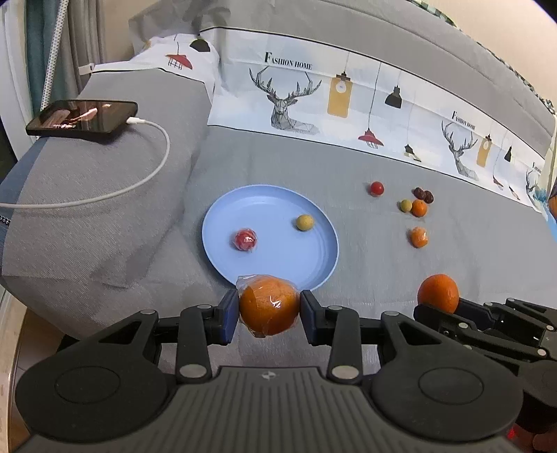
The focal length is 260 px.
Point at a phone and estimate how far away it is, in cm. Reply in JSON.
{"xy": [78, 118], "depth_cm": 23.2}
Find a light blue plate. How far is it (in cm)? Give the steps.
Position in the image: (304, 258)
Endpoints: (202, 230), (338, 242)
Span in pixels = sqrt((338 - 202)**2 + (242 - 230)**2) = 137 px
Real span ~ 20.3 cm
Distance = focal length * real span / span in pixels = 260 * 20.3 / 137 = 38.5 cm
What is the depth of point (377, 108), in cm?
64.1
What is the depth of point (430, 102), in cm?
61.9
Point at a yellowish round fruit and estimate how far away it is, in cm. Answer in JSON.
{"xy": [304, 222], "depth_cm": 40.1}
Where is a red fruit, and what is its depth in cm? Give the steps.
Position in the image: (244, 239)
Endpoints: (234, 239), (256, 239)
Span in pixels = 256 - 234 = 22 px
Real span ~ 3.1 cm
Distance = focal length * real span / span in pixels = 260 * 3.1 / 22 = 36.6 cm
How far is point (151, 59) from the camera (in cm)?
38.8
